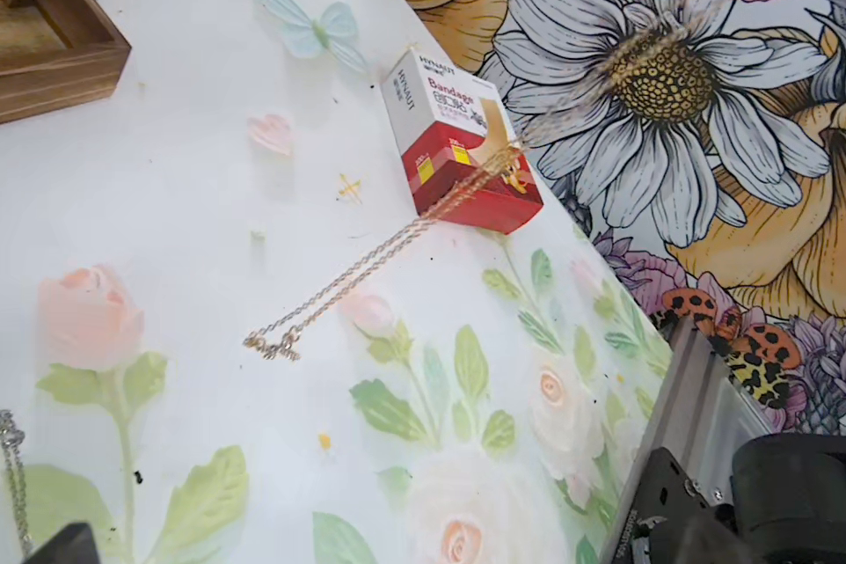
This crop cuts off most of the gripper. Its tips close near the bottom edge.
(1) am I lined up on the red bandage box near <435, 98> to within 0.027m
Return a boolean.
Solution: false
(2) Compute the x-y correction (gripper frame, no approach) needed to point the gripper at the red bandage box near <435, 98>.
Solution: right: 0.031m and down: 0.044m
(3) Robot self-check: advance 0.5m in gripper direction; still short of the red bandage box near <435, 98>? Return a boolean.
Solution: false
